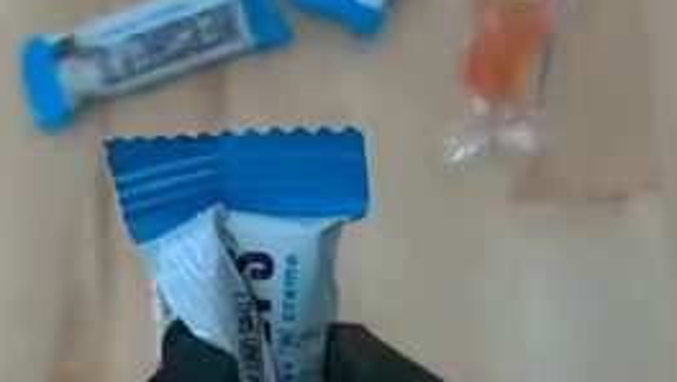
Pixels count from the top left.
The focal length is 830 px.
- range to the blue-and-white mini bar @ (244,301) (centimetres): 10
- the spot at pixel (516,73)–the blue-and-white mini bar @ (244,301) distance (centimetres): 19
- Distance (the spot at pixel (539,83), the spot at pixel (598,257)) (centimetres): 6
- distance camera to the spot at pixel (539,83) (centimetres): 27
